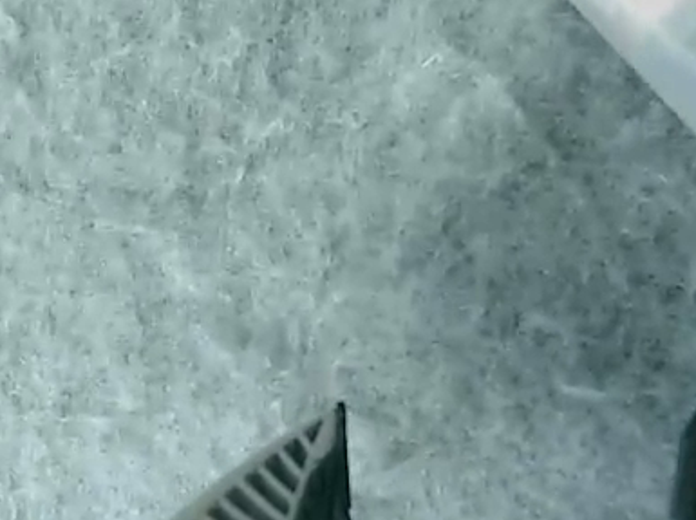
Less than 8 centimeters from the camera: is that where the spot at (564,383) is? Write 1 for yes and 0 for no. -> 0
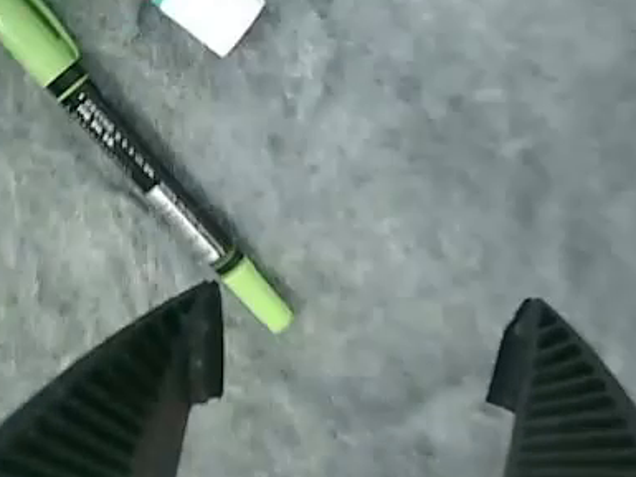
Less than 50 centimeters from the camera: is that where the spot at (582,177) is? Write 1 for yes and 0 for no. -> 1
